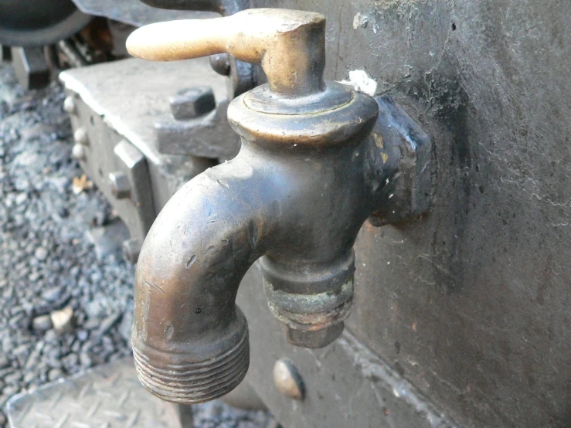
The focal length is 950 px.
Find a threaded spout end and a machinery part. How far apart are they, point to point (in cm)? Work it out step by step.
Threaded spout end: at (196, 375), depth ≈ 29.6 cm
Machinery part: at (257, 207), depth ≈ 28.5 cm
Offset across the image ≈ 5.5 cm
Depth offset = 29.6 − 28.5 = 1.1 cm
Distance = √(offset across the image² + depth offset²) = √(5.5² + 1.1²) = 5.6 cm
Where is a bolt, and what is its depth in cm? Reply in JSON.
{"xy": [314, 336], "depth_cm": 34.0}
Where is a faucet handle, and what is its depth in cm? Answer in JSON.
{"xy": [247, 42], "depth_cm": 28.5}
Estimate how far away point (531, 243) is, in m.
0.297
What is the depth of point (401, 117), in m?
0.329
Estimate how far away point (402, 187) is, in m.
0.328
